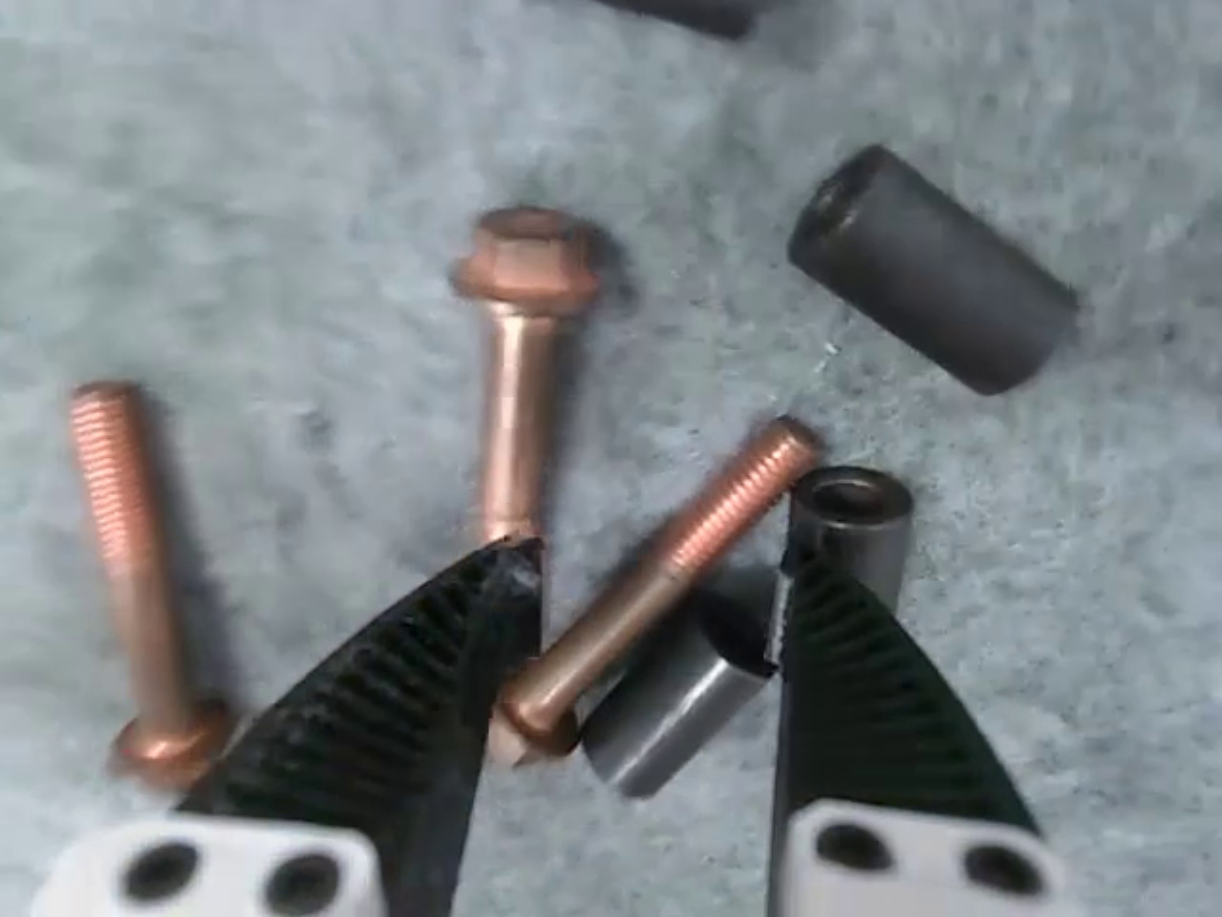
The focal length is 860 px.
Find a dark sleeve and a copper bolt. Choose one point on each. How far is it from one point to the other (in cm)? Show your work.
Dark sleeve: pixel (936, 268), depth ≈ 10.9 cm
Copper bolt: pixel (659, 562), depth ≈ 14.0 cm
Gap across the image ≈ 5.3 cm
Depth gap = 14.0 - 10.9 = 3.1 cm
Total distance = √(gap across the image² + depth gap²) = √(5.3² + 3.1²) = 6.1 cm
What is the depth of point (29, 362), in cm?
14.3
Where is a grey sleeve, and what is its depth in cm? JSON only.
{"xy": [669, 713], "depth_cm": 14.4}
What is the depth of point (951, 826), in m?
0.075
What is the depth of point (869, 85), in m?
0.114
